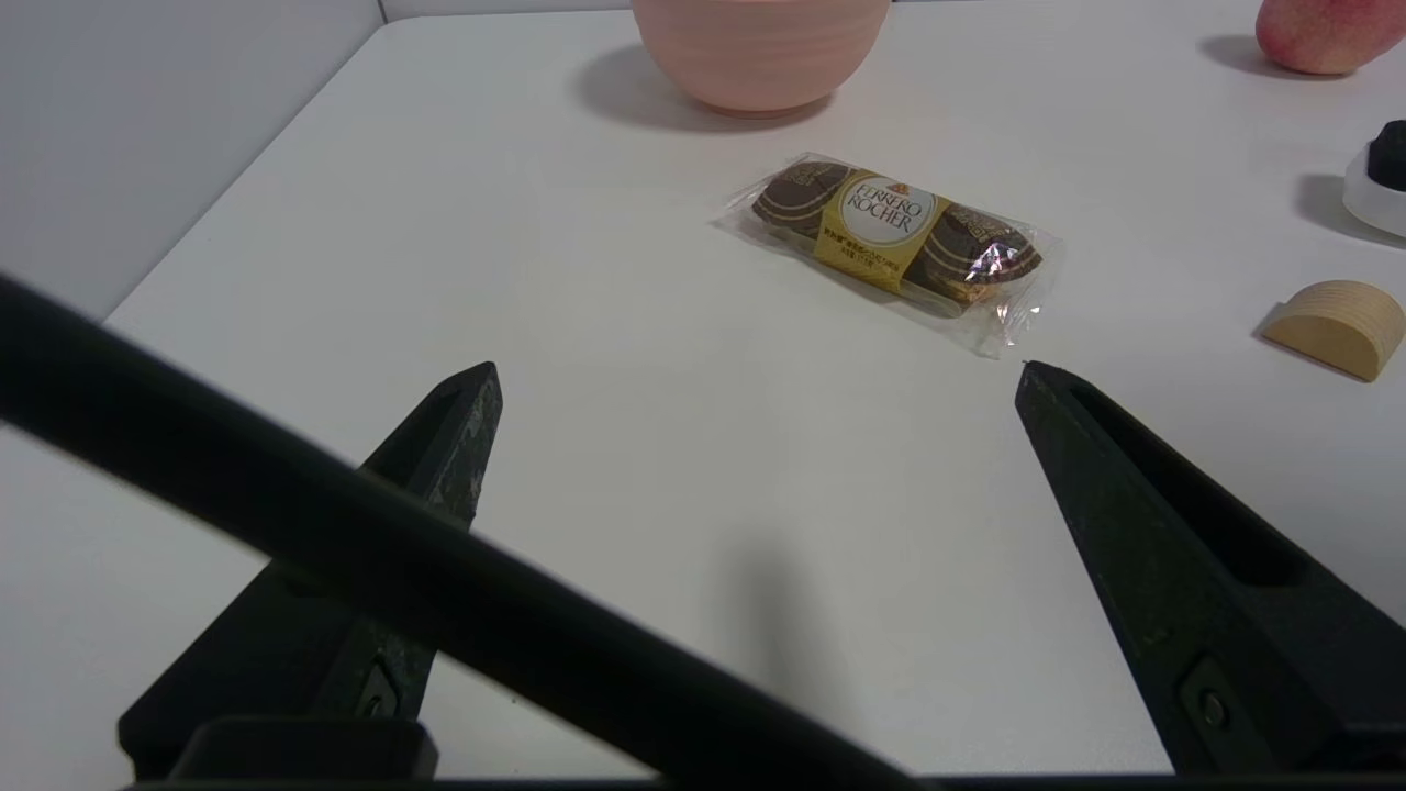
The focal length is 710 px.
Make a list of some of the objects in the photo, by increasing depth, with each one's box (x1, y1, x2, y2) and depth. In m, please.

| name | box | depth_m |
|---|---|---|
| wooden half-cylinder block | [1261, 280, 1406, 381] | 0.235 |
| Ferrero Rocher chocolate pack | [734, 155, 1060, 356] | 0.257 |
| pink bowl | [633, 0, 890, 116] | 0.354 |

